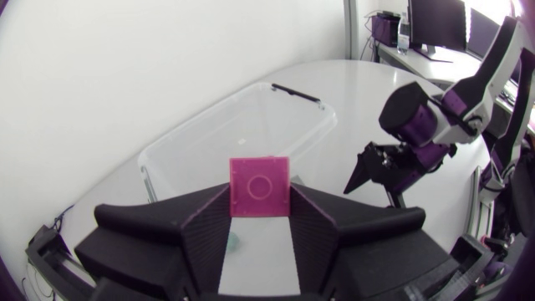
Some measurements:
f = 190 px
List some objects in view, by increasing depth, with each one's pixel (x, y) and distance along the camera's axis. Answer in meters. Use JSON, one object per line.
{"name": "teal round object", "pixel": [233, 242], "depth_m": 0.309}
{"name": "clear plastic container", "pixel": [261, 119], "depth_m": 0.400}
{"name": "clear plastic bottle", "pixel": [404, 28], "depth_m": 0.752}

